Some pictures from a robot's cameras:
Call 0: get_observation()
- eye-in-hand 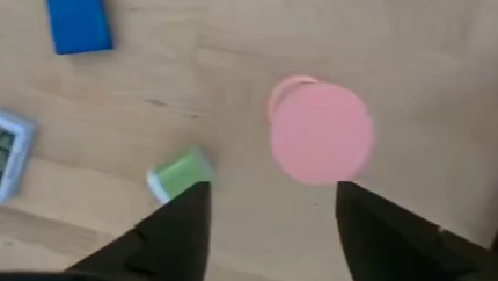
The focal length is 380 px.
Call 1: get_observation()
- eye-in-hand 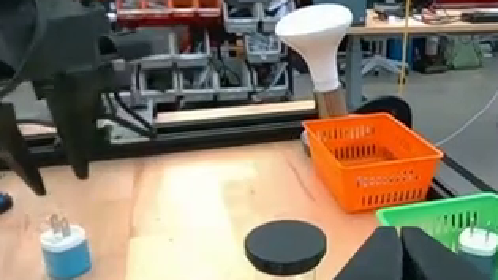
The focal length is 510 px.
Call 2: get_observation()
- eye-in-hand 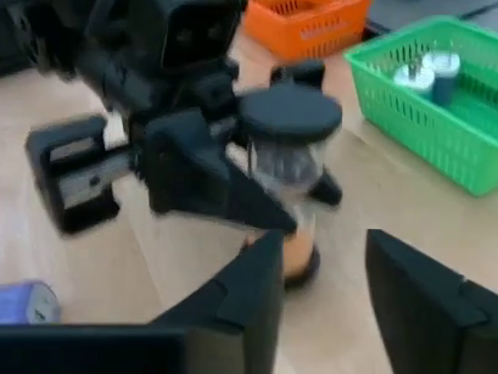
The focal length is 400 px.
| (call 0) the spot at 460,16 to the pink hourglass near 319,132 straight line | 5.9 in |
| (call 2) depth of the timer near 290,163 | 6.9 in |
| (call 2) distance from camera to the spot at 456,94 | 13.4 in |
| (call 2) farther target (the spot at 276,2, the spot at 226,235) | the spot at 276,2 |
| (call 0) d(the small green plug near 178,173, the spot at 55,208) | 4.1 in |
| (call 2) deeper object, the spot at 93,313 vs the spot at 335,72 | the spot at 335,72 |
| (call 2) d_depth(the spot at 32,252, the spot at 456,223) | 2.2 in |
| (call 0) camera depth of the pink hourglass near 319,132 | 6.0 in |
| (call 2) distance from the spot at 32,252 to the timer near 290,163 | 8.8 in |
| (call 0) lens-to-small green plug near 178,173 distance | 9.0 in |
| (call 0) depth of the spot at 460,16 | 9.1 in |
